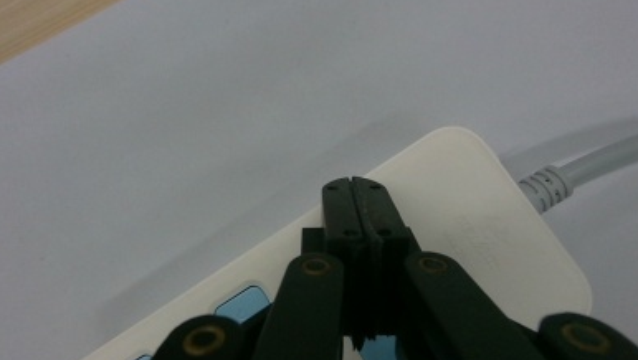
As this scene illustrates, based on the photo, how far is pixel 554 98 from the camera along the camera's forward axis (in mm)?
138

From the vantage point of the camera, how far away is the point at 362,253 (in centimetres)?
7.7

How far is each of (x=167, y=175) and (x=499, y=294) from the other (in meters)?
0.133

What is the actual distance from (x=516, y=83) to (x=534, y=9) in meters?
0.033

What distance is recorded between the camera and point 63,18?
200 millimetres

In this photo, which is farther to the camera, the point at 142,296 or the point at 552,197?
the point at 142,296

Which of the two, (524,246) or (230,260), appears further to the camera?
(230,260)

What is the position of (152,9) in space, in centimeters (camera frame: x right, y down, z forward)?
(-7.7, -8.0, 16.8)

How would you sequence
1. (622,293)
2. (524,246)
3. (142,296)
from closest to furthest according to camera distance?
1. (524,246)
2. (622,293)
3. (142,296)

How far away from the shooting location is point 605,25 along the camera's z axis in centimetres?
13.9

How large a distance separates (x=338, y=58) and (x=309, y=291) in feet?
0.373

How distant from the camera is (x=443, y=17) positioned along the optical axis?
0.149m

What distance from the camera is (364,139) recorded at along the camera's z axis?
0.145m

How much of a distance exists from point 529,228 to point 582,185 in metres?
0.047

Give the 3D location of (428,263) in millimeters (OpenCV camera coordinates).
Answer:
(22, 17, 72)

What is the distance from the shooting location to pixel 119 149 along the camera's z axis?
15.9cm

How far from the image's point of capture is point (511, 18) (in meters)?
0.145

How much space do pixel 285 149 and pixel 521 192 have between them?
0.088 m

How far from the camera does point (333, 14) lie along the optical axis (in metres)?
0.155

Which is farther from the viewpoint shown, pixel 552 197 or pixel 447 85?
pixel 447 85

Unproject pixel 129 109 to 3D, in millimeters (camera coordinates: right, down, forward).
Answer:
(-85, -31, 161)

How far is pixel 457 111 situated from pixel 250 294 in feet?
0.340

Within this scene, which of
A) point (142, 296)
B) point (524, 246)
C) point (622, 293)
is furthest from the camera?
point (142, 296)
